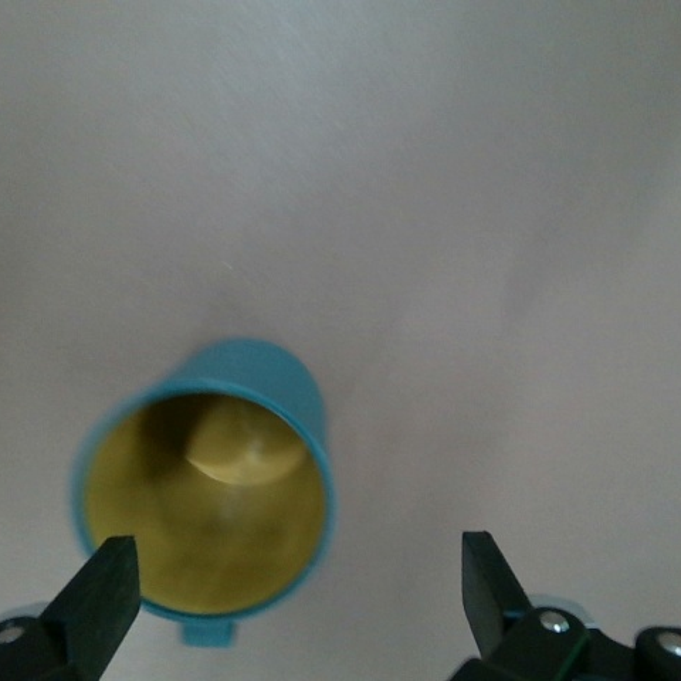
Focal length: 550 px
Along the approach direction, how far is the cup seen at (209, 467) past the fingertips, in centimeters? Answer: Still 9.1cm.
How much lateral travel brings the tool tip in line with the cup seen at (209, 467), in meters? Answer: About 0.048m to the left, I think.
